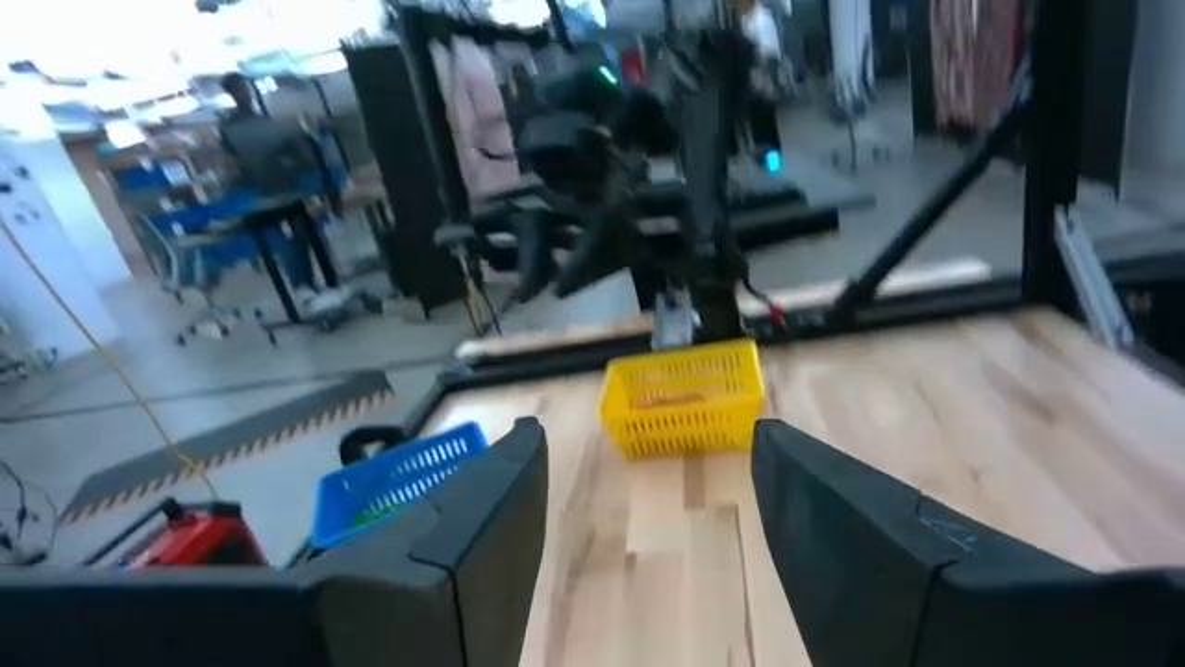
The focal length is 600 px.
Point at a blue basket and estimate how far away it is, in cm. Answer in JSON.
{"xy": [363, 491], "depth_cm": 56.3}
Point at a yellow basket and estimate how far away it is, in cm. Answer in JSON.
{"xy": [669, 425], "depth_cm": 53.9}
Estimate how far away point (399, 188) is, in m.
3.378
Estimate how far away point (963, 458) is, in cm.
46.5
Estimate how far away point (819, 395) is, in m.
0.593
